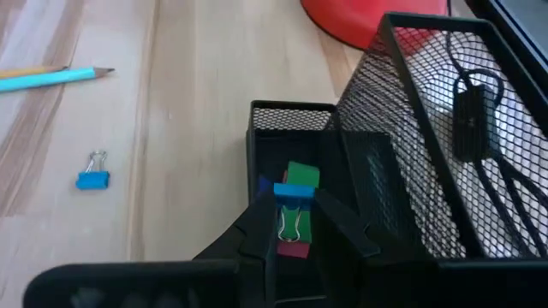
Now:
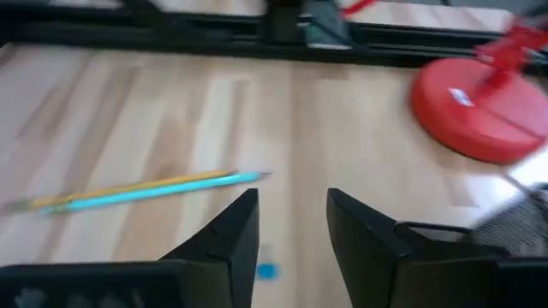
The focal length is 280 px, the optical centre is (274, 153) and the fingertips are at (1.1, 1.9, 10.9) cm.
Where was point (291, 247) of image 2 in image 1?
[129, 153]
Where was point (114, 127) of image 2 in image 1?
out of view
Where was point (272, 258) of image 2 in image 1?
[104, 166]
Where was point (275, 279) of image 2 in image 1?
[105, 188]
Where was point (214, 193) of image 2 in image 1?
[32, 96]
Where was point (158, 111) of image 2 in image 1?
out of view
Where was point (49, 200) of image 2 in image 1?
out of view
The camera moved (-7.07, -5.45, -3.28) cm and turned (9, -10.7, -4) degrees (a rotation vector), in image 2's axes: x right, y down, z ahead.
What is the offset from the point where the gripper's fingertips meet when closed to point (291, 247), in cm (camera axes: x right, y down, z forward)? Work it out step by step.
Match in image 1: (129, 153)
Lens distortion: small
With the camera's turn undone = (129, 153) rotated by (-9, 10.7, 4) degrees = (188, 188)
Parallax in x = 188 − 291 = -103 px
Pixels from centre = 188 − 274 = -86 px
Depth = (focal length × move right − pixels from centre × move ahead) ÷ parallax = (280 × (-7.07) − (-86) × (-3.28)) ÷ (-103) = (-1979.6 − 282.08) ÷ (-103) = -2261.68 ÷ (-103) = 22.0 cm
Right of the camera = (x − centre x) × depth ÷ focal length = (291 − 274) × 22.0 ÷ 280 = 1.3 cm
Down from the camera = (y − centre y) × depth ÷ focal length = (247 − 153) × 22.0 ÷ 280 = 7.4 cm
From the fingertips = (right, down, depth) − fingertips = (1.3, 7.4, 22.0) − (1.1, 1.9, 10.9) = (0.2, 5.5, 11.1) cm
Between the fingers? no
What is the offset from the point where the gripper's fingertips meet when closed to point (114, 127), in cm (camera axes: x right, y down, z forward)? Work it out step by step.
Match in image 1: out of view, so can't triangulate
Depth ≈ 28.7 cm
Right of the camera ≈ -16.6 cm
Down from the camera ≈ -2.7 cm
From the fingertips = (right, down, depth) − fingertips = (-16.6, -2.7, 28.7) − (1.1, 1.9, 10.9) = (-17.7, -4.6, 17.8) cm
Between the fingers? no
